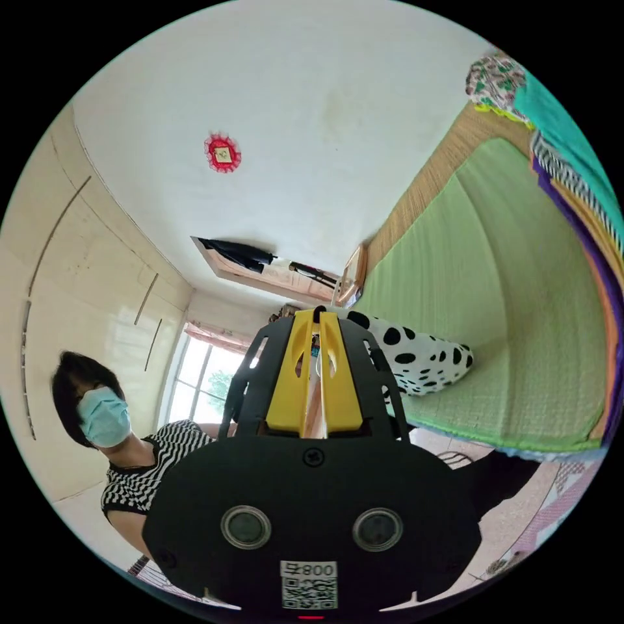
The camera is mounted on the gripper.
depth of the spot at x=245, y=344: 11 feet
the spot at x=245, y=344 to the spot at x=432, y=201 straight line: 12 feet
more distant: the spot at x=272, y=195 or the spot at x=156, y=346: the spot at x=156, y=346
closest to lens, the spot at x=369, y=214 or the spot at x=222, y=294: the spot at x=369, y=214
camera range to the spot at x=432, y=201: 2 feet
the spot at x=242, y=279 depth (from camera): 9 feet
